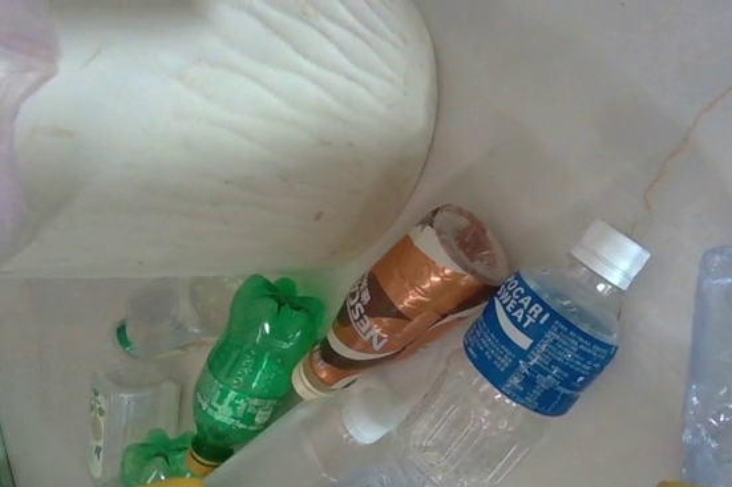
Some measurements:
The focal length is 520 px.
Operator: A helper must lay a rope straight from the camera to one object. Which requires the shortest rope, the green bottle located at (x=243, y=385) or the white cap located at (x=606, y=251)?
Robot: the white cap
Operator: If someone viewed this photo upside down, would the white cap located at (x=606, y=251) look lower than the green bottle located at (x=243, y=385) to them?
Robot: yes
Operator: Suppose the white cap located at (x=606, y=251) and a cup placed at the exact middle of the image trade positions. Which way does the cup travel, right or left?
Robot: right
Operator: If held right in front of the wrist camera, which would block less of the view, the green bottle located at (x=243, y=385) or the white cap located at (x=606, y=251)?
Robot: the white cap
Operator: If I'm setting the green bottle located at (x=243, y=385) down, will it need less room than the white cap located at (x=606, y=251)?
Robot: no
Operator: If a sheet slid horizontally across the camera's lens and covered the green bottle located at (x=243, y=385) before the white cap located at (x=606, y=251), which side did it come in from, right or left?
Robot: left
